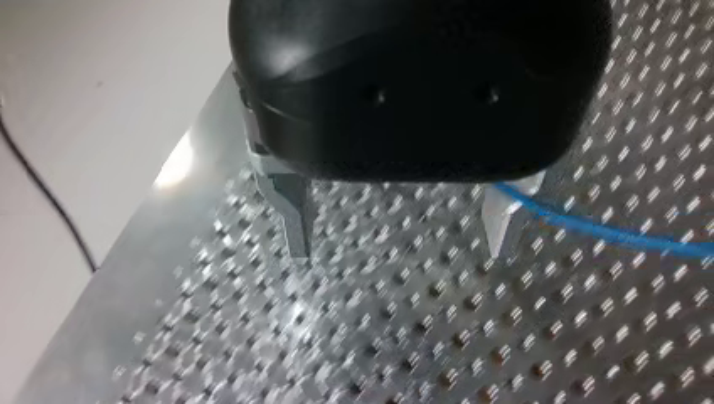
The surface at (517, 258) vs the surface at (214, 140), which is nearer the lens?
surface at (517, 258)
distance from the surface at (214, 140) to the surface at (595, 167)? I need it in mm. A rough figure will do. Digits only.
235
Give the depth of the surface at (128, 302) relative to the camera. I need it in mm. A rough figure will do. Digits only.
297
How much distance lies between the surface at (517, 258) and the surface at (184, 239), point to point? I need it in mm. A rough figure will do. Digits only.
194
I'd like the distance from the camera to the surface at (184, 239). I need it in mm. A rough figure will do. Digits only.
310
What's the camera's distance to the surface at (239, 315)? I need it in mm. A rough figure will do. Digits only.
284
Tell me the distance between the camera and the surface at (625, 160). I need it in mm. A rough figure will do. Digits only.
291
